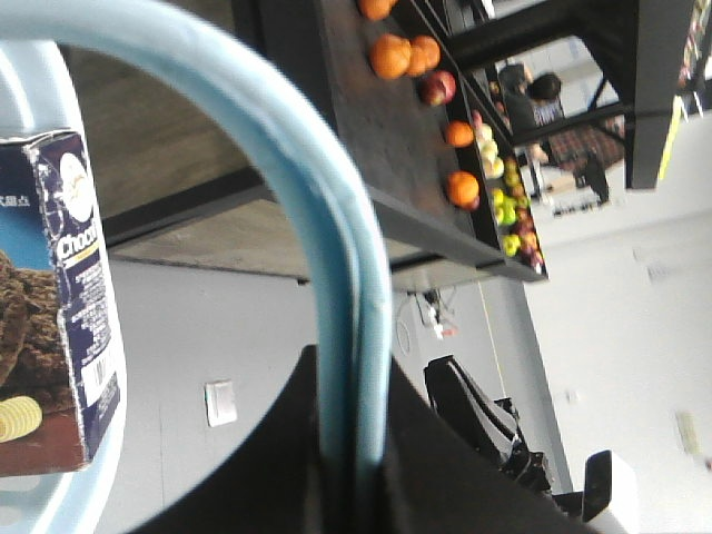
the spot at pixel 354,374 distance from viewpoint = 8.7 cm
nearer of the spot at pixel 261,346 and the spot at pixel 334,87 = The spot at pixel 334,87
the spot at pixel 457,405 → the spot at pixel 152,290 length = 117.2 cm
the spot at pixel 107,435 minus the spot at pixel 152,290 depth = -119.7 cm
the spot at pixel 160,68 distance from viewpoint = 7.4 cm
